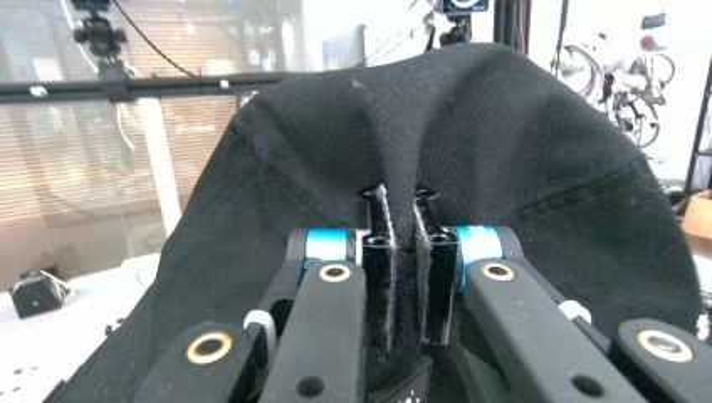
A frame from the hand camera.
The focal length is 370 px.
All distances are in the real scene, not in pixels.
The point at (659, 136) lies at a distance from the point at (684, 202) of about 0.61 meters.
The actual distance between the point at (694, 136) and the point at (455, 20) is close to 2.62 meters.
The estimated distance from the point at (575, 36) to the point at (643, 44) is 0.63 meters.
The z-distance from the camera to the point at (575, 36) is 2.42 meters.
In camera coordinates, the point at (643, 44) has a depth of 2.60 meters.
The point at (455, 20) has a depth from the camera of 1.02 meters.
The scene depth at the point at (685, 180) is 2.59 meters.
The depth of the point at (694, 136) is 2.56 meters.
